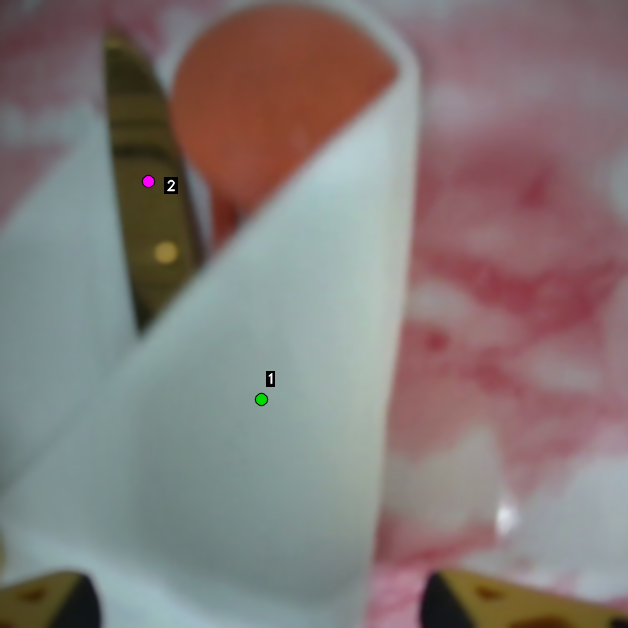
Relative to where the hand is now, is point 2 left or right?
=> Left
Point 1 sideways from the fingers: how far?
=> 0.2 centimeters left
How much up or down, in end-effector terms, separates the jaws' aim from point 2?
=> 6.3 centimeters up
